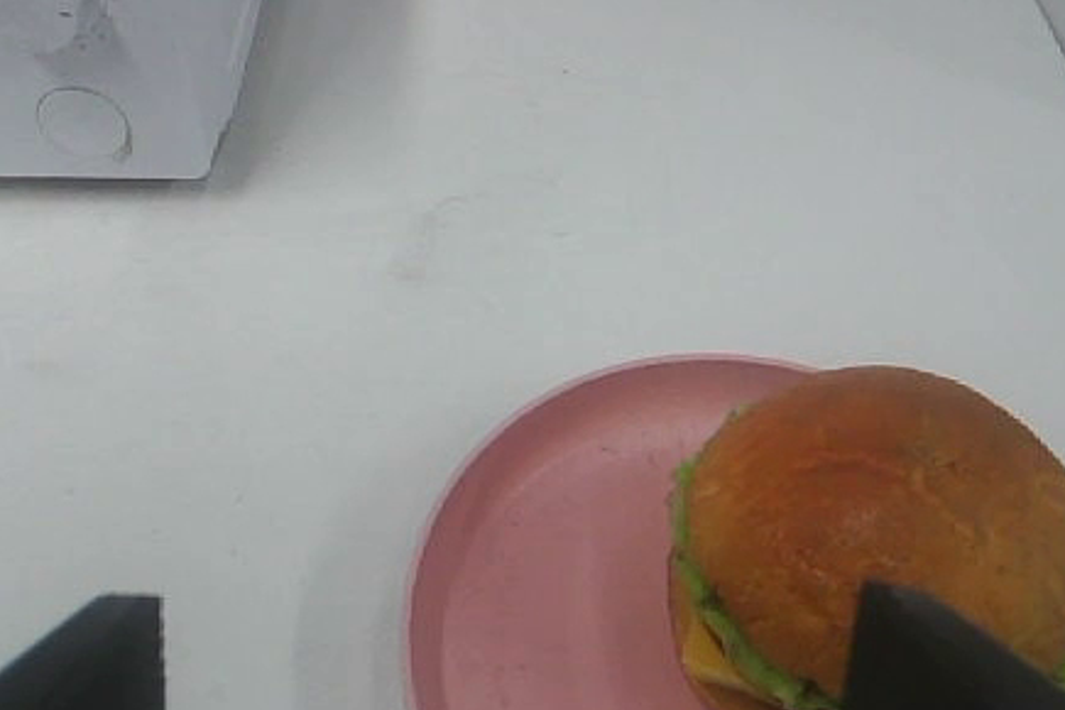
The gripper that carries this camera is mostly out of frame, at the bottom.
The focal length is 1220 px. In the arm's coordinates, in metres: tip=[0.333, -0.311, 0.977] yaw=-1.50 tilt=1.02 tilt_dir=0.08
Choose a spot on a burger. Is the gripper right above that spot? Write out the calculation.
Burger: pixel (885, 542)
Where the gripper would land: below the picture
Gap right in the picture ≈ 0.095 m
Gap up in the picture ≈ 0.098 m
Picture right, in the arm's axes = (cos(yaw), sin(yaw)) = (cos(-1.50), sin(-1.50)) = (0.071, -0.997)
Picture up, in the arm's axes = (-sin(yaw), cos(yaw)) = (0.997, 0.071)
Move = gap right · picture right + gap up · picture up = 0.095 · (0.071, -0.997) + 0.098 · (0.997, 0.071) = (0.104, -0.088) m
Goal = tip + move = (0.333, -0.311) + (0.104, -0.088) = (0.437, -0.399) m
Length of the move = √(0.104² + (-0.088)²) = 0.136 m
Lined up (within 0.02 m)? 0.136 ≥ 0.02, so no
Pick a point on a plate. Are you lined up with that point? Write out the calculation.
Plate: pixel (554, 657)
Where the gripper would land: below the picture
Gap right in the picture ≈ 0.020 m
Gap up in the picture ≈ 0.110 m
Picture right, in the arm's axes = (cos(yaw), sin(yaw)) = (cos(-1.50), sin(-1.50)) = (0.071, -0.997)
Picture up, in the arm's axes = (-sin(yaw), cos(yaw)) = (0.997, 0.071)
Move = gap right · picture right + gap up · picture up = 0.020 · (0.071, -0.997) + 0.110 · (0.997, 0.071) = (0.111, -0.012) m
Goal = tip + move = (0.333, -0.311) + (0.111, -0.012) = (0.444, -0.323) m
Length of the move = √(0.111² + (-0.012)²) = 0.112 m
Lined up (within 0.02 m)? 0.112 ≥ 0.02, so no
